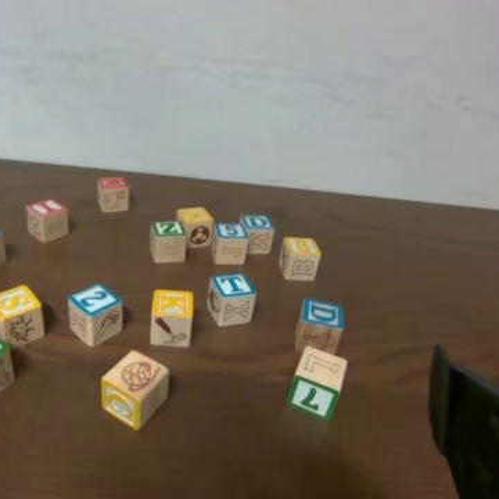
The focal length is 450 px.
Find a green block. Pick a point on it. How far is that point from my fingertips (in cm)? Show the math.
Where the fingertips would meet: at (200, 413), depth ~ 9.5 cm
Green block: at (313, 397), depth ~ 29.2 cm
Ahead = object depth - fingertip depth = 29.2 - 9.5 = 19.7 cm
Right of the fingertips ~ 7.4 cm
Down from the fingertips ~ 6.2 cm
Distance = sqrt(ahead**2 + right**2 + down**2) = sqrt(19.7**2 + 7.4**2 + 6.2**2) = 21.9 cm
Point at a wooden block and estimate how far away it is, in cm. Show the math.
Location: (136, 380)
Edge pixels: (111, 415), (155, 362)
Span in pixels = sqrt((155 - 111)**2 + (415 - 362)**2) = 69 px
True span ~ 4.3 cm
Distance = focal length * true span / span in pixels = 450 * 4.3 / 69 = 28.0 cm
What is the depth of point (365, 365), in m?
0.345
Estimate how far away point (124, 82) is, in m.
0.556
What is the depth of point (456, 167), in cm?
60.4
